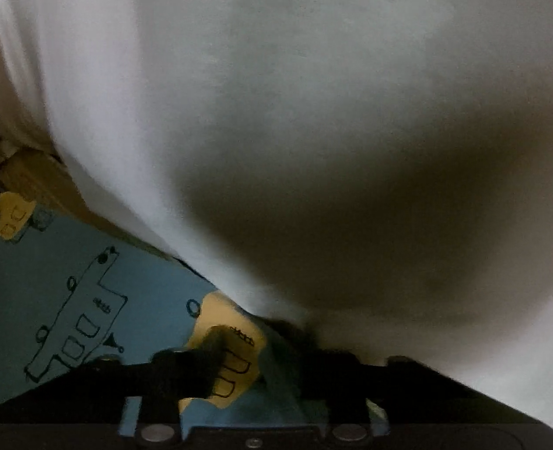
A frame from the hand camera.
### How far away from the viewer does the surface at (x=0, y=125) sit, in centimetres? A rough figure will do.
It's about 24 centimetres away.

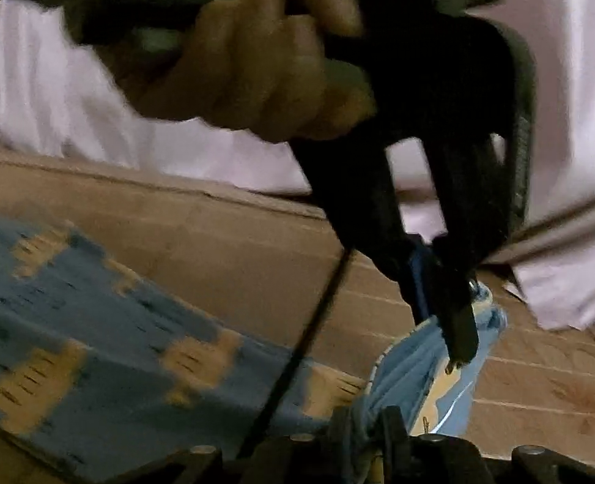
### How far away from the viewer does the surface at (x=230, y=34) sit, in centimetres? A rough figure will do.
It's about 11 centimetres away.

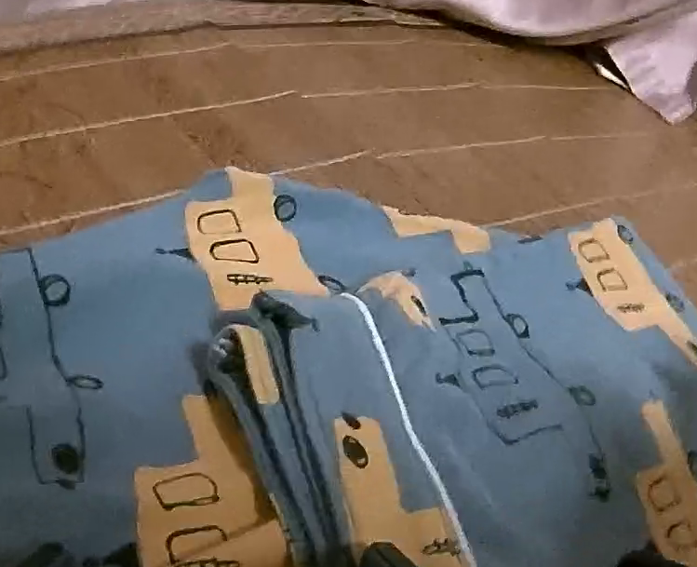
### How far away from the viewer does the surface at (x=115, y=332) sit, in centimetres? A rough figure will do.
It's about 20 centimetres away.

